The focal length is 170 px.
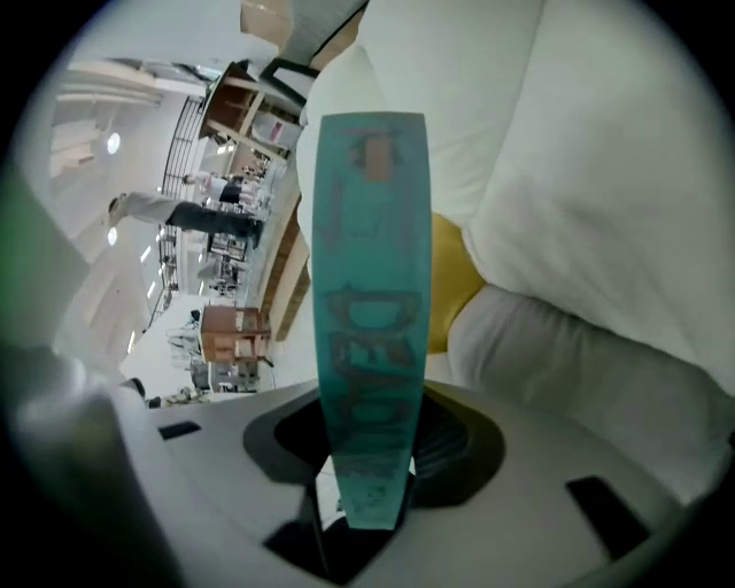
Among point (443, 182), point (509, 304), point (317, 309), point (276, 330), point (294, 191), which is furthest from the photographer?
point (276, 330)

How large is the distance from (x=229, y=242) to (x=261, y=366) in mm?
2542

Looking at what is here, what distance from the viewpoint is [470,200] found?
20.4 cm

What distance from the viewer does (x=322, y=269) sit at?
5.8cm

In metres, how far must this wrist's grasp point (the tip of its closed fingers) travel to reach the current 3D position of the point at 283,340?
1.559

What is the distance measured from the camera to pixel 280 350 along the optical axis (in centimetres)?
149.4

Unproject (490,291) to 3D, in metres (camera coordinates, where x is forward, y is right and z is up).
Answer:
(0.228, 0.174, 0.005)

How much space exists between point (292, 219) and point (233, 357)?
5.726 ft

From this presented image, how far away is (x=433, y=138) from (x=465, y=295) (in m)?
0.225

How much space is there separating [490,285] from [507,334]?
95 mm

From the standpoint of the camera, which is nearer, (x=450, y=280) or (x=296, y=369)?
(x=450, y=280)

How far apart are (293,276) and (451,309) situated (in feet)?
3.603

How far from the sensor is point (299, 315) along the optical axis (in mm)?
1235

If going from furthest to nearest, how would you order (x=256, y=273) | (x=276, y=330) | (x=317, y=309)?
(x=256, y=273) → (x=276, y=330) → (x=317, y=309)

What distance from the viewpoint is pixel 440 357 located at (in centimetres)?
27.3

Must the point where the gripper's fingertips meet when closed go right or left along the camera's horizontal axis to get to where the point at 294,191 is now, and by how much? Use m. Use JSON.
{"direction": "left", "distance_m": 0.557}

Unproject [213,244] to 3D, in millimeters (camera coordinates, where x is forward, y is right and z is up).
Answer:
(2642, -3141, 989)

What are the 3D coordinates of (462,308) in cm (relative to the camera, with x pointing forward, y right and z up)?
(25.5, 14.0, -2.2)

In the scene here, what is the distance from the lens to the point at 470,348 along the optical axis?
0.206 meters

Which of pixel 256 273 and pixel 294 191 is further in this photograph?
pixel 256 273

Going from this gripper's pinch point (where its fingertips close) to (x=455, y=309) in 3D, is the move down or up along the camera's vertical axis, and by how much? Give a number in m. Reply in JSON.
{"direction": "up", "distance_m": 0.029}

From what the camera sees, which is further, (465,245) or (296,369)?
(296,369)

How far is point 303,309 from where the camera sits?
118.6 cm

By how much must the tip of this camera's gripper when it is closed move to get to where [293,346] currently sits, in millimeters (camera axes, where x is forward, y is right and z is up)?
(1178, -624, -362)

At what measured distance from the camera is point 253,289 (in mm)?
1642

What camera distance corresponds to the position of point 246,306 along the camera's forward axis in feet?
5.613

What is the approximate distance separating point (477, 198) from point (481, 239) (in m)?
0.055
